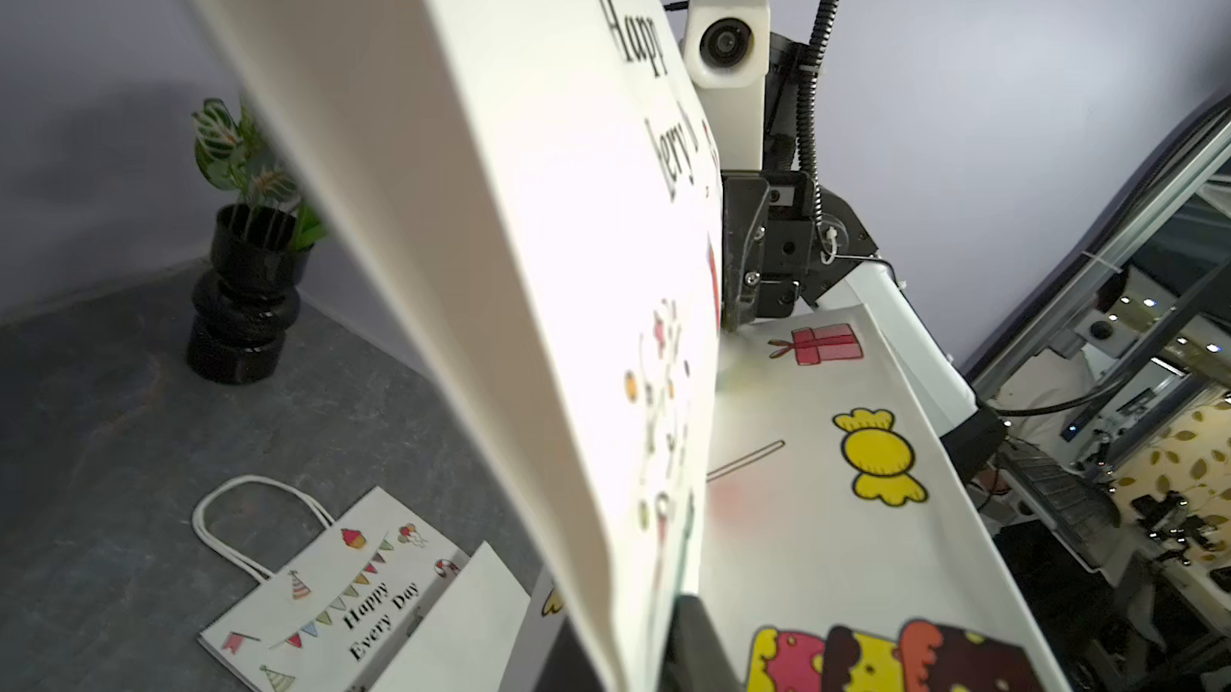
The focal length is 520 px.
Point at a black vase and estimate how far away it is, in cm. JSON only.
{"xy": [248, 305], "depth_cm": 57.7}
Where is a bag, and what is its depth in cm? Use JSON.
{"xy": [316, 631], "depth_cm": 46.2}
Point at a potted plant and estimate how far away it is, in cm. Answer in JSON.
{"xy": [269, 227], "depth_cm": 57.5}
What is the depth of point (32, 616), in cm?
37.7
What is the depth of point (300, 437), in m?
0.605
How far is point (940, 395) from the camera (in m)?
0.399
